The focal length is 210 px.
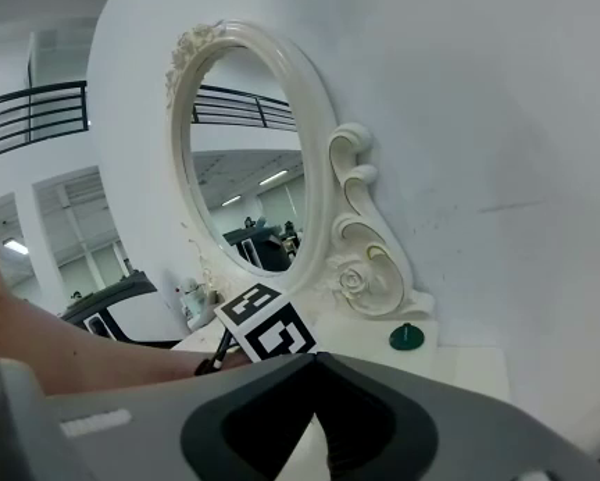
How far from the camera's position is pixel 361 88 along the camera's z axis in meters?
0.268

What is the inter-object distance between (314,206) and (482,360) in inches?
16.01

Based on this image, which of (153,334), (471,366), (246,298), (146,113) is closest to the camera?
(246,298)

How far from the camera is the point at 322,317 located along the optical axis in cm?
43.3

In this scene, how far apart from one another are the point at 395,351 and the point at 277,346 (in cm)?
20.6

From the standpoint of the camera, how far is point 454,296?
293 mm

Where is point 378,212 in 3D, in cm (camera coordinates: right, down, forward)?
(12.6, -4.7, 32.3)

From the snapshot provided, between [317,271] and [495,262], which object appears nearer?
[495,262]

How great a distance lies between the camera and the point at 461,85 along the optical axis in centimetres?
19.4

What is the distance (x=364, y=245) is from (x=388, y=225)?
52mm

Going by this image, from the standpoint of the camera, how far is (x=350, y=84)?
273 millimetres

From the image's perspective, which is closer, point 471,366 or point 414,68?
point 414,68

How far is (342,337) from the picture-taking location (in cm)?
35.6

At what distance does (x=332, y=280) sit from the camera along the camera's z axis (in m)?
0.390

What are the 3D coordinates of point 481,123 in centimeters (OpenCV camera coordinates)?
(23.2, -15.9, 19.9)

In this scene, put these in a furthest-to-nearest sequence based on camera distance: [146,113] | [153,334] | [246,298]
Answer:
[153,334], [146,113], [246,298]

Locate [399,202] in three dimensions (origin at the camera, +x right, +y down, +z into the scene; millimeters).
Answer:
(154, -61, 305)

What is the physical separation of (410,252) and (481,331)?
20.0 centimetres

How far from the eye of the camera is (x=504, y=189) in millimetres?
209

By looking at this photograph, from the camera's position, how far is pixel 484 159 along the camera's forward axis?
0.704 feet

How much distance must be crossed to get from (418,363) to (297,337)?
18.9 cm

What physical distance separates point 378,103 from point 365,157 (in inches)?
3.28

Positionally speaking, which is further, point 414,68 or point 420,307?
point 420,307
